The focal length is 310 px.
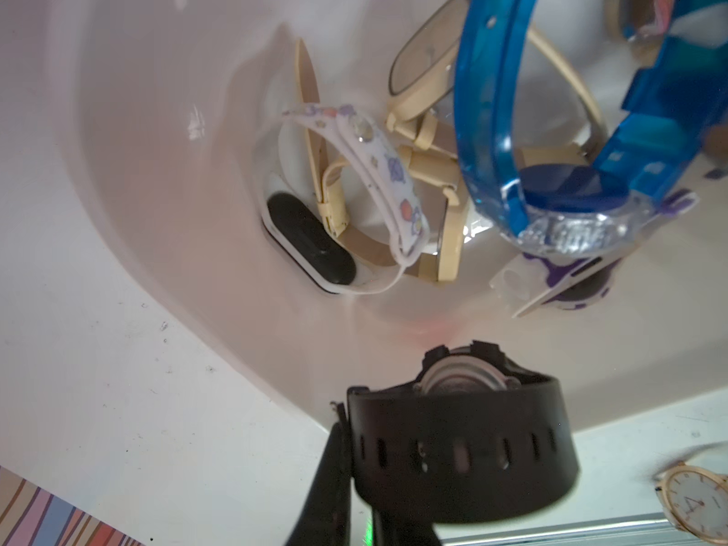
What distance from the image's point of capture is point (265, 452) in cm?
24.1

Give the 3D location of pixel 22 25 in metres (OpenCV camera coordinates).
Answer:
(-0.122, -0.083, 0.105)

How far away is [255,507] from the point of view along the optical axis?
292mm

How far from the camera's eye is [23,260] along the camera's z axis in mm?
159

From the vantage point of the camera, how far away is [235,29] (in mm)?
100

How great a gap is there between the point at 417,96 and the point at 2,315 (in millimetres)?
260

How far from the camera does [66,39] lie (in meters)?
0.106

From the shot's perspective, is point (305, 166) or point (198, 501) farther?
point (198, 501)

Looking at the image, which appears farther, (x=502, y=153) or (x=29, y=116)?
(x=29, y=116)

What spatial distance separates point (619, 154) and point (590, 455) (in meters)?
0.221

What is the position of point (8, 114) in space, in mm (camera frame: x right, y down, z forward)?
(-146, -61, 121)

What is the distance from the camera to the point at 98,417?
0.752 feet

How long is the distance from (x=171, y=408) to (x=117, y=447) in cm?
8.4

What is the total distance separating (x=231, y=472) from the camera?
261mm

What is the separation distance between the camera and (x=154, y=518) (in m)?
0.321

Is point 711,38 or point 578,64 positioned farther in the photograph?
point 578,64

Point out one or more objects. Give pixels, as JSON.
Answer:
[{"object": "black digital watch", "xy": [459, 452]}]

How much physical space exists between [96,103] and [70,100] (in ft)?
0.035
